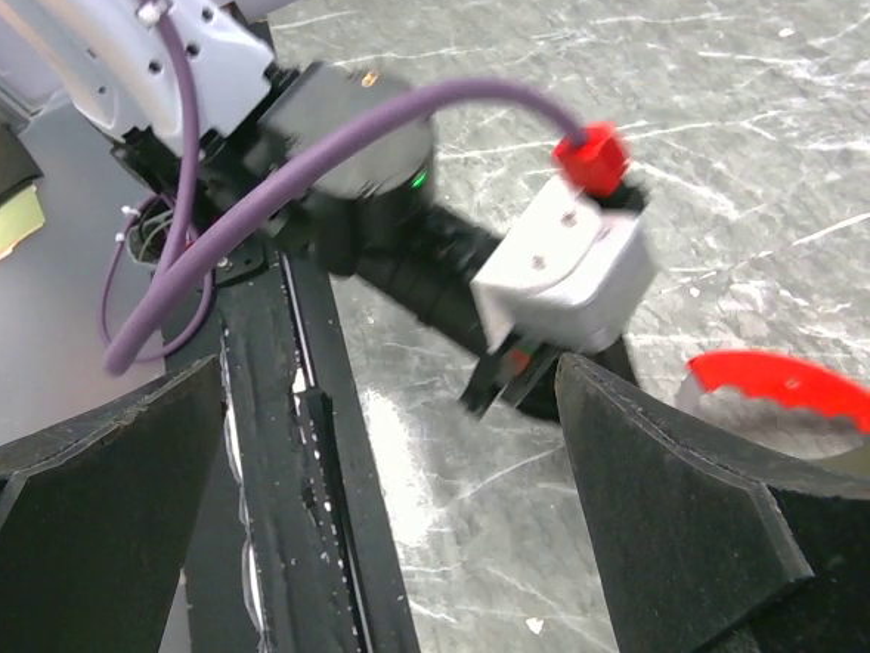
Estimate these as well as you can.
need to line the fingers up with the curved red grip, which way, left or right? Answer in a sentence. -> In this image, the curved red grip sits on the gripper's right.
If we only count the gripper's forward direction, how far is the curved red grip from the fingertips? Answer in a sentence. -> In the pointing direction, the distance still to close between the jaws and the curved red grip is 3.8 inches.
